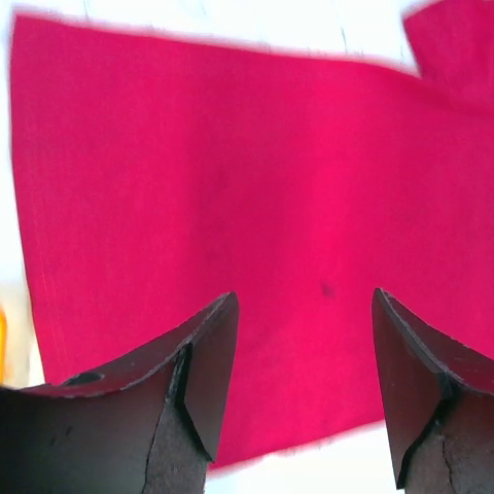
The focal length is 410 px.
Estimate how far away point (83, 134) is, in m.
0.364
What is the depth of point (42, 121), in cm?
35.2
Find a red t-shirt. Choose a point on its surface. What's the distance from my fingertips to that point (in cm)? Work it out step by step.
Where the fingertips would meet: pixel (302, 299), depth ≈ 14.9 cm
Red t-shirt: pixel (282, 185), depth ≈ 43.4 cm
Forward = object depth − fingertip depth = 43.4 − 14.9 = 28.5 cm
Right of the fingertips ≈ -2.5 cm
Down from the fingertips ≈ -8.6 cm
Total distance = √(forward² + right² + down²) = √(28.5² + (-2.5)² + (-8.6)²) = 29.9 cm
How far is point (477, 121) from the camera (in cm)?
52.7
